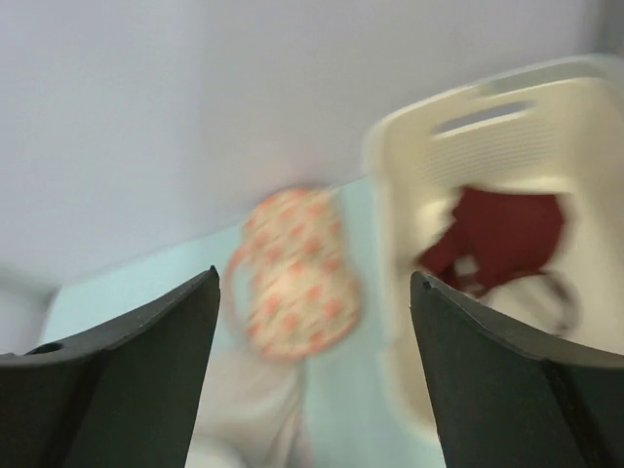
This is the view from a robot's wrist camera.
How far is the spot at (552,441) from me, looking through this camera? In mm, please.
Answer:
The depth is 63 mm.
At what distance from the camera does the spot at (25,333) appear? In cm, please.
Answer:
Around 87.9 cm.
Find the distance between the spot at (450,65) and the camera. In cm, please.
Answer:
The depth is 52.2 cm.
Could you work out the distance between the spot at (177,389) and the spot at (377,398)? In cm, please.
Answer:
About 44.7 cm apart.
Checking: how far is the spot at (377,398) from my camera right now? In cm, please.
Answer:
Looks like 50.0 cm.
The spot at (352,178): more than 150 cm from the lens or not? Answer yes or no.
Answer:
no
